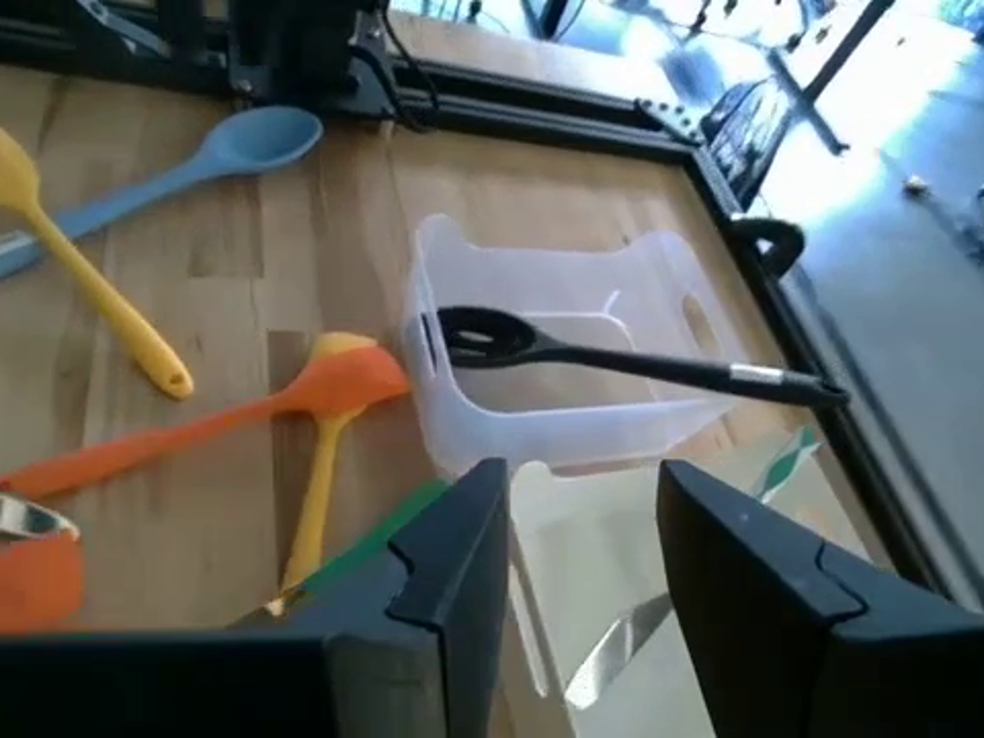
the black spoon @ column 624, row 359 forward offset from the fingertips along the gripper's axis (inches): 11.3
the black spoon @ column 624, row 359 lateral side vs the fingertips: right
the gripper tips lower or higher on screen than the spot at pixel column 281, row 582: higher
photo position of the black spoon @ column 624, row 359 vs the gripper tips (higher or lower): higher
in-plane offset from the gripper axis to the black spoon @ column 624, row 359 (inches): 1.8 to the right / 3.2 down
